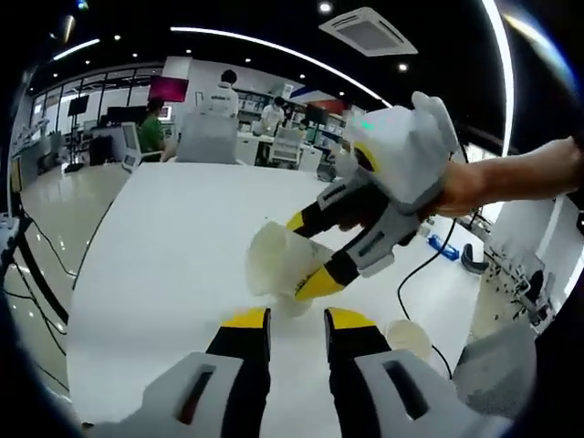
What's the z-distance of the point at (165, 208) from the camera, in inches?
17.8 in

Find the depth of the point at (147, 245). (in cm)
31.3 cm

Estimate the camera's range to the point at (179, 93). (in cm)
188.9 cm

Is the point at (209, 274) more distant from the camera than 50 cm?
no

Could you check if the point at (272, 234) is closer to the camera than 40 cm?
yes

